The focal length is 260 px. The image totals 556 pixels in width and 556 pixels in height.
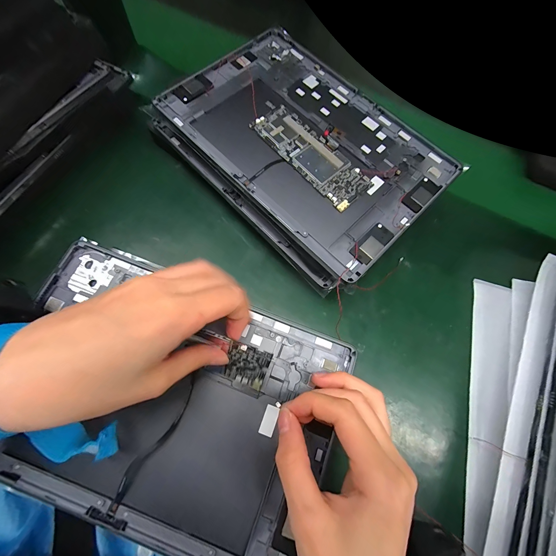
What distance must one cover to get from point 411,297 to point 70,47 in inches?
15.63

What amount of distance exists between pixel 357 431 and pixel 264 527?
11.0 cm

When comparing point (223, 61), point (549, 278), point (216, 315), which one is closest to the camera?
point (216, 315)

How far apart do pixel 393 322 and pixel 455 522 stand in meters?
0.16

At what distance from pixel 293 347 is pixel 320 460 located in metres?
0.08

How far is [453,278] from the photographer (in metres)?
0.27

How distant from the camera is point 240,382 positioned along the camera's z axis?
0.20m

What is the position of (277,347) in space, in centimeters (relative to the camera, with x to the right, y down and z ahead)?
(0.0, 5.7, 21.4)

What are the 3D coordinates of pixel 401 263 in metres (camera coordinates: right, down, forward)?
(0.129, -0.015, 0.273)

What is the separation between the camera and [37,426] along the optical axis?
4.40 inches

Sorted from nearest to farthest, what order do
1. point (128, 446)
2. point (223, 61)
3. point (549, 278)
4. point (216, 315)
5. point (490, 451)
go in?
point (216, 315) < point (128, 446) < point (490, 451) < point (549, 278) < point (223, 61)

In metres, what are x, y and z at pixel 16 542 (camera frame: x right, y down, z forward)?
(-0.228, 0.230, 0.227)

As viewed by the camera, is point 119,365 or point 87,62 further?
point 87,62

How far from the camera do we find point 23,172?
9.50 inches

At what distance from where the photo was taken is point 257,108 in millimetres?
254

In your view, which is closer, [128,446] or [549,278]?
[128,446]

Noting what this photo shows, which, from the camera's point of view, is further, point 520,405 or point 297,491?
point 520,405

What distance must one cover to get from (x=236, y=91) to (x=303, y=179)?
0.391ft

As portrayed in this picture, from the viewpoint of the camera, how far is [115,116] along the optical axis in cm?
29.1

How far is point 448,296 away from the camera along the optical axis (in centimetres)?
26.4

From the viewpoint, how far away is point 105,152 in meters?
0.30

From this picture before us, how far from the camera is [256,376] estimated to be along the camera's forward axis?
0.19 metres

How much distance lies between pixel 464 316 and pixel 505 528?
0.16 metres
